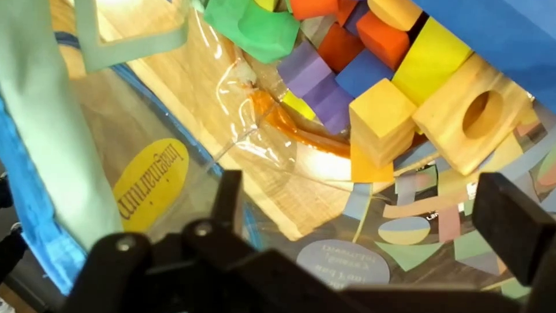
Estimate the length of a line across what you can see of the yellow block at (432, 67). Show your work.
Real span ≈ 3.5 cm
Opposite edges: (410, 47), (446, 80)
Span in the image = √((446 - 410)² + (80 - 47)²) = 49 px
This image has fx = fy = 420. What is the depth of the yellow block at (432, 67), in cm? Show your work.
Depth = focal length · real span / span in the image = 420 · 3.5 / 49 = 30.0 cm
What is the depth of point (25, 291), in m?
2.161
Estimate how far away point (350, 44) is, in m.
0.382
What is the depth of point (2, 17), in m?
0.192
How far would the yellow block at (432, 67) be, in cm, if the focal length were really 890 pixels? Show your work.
Depth = focal length · real span / span in the image = 890 · 3.5 / 49 = 63.6 cm
